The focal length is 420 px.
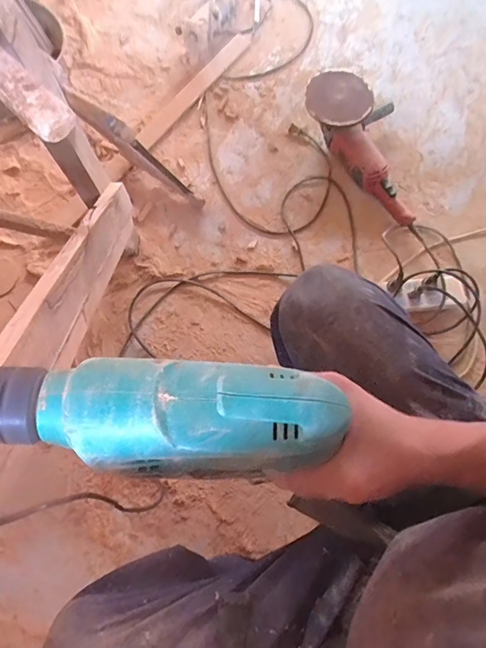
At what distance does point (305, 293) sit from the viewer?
17.10 inches

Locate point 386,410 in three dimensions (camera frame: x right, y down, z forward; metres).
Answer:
(0.103, 0.063, 0.303)

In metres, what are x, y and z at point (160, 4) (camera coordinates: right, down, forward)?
(-0.259, -0.997, 1.309)

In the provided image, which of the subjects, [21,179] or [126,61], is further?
[126,61]

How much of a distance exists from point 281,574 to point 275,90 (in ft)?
3.926

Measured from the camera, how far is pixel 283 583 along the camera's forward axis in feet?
1.446

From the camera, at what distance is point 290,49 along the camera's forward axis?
1267 mm

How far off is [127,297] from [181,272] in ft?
0.481

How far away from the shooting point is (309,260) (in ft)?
3.543

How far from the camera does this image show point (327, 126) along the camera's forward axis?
104.6 cm

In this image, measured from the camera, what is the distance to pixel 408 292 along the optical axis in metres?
1.026

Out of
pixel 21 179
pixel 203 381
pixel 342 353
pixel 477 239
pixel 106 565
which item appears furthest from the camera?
pixel 21 179

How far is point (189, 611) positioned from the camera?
426mm

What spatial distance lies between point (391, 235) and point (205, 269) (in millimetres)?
478

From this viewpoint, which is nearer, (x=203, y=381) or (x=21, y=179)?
(x=203, y=381)

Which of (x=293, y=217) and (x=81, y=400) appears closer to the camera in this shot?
(x=81, y=400)

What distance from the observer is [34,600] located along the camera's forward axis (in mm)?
830

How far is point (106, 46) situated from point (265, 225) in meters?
0.771

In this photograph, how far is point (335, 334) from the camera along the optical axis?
0.410 meters

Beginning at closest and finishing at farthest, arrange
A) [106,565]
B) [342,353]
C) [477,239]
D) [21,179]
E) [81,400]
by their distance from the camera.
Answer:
1. [81,400]
2. [342,353]
3. [106,565]
4. [477,239]
5. [21,179]

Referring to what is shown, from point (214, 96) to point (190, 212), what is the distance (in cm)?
38.9

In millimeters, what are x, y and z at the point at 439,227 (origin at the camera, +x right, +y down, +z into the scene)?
(506, -247, 1076)

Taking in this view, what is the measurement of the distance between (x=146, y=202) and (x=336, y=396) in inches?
39.29
